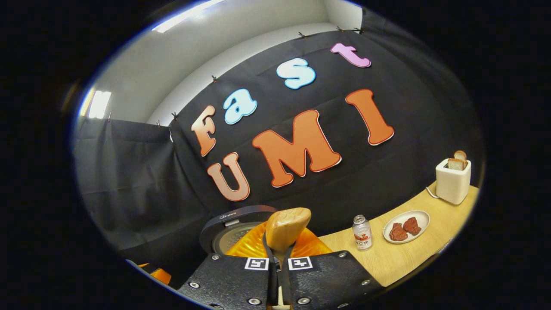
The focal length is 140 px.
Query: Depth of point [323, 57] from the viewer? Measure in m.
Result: Roughly 0.532 m from the viewpoint.
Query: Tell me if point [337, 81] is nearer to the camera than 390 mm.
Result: Nope
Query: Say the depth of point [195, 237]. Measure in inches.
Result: Roughly 24.0 in.
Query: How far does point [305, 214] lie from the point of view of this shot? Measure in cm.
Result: 9.5 cm or so.
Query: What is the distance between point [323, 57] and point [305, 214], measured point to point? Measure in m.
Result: Straight line: 0.844 m.
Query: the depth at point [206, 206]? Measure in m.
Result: Approximately 0.848 m.
